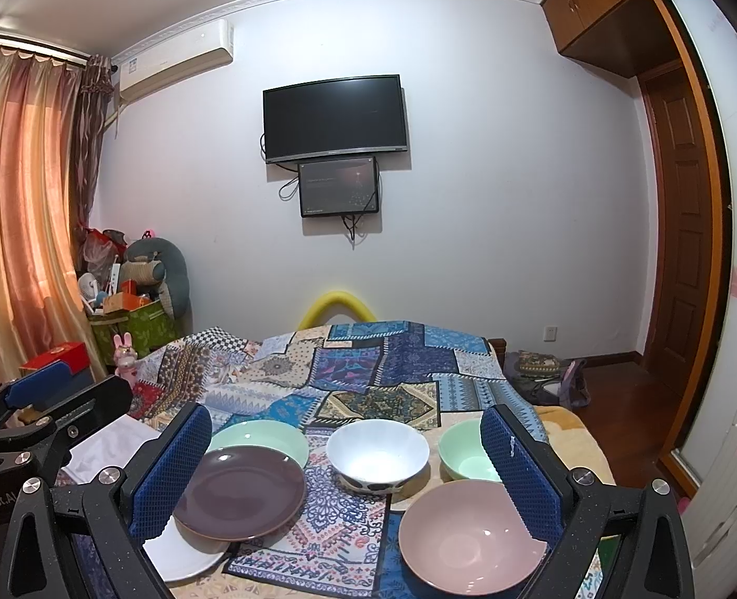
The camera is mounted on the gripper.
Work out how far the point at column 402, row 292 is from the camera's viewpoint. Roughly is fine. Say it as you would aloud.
Six feet.
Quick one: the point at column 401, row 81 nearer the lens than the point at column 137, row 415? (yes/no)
No.
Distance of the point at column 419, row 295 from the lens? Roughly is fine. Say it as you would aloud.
Six feet.
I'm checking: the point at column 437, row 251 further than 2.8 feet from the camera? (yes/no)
Yes.
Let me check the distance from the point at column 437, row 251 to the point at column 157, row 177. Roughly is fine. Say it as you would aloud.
Six feet.
